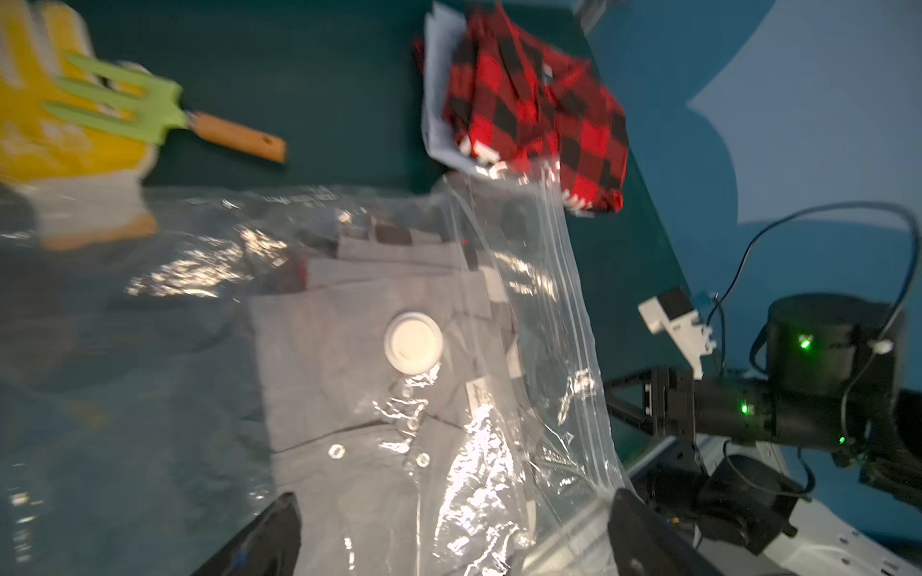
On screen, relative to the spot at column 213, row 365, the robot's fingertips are lower.
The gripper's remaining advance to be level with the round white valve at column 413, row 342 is 0.178 metres.
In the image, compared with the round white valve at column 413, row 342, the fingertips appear lower.
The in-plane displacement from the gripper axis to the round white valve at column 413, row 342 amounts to 0.039 metres to the left and 0.080 metres down.
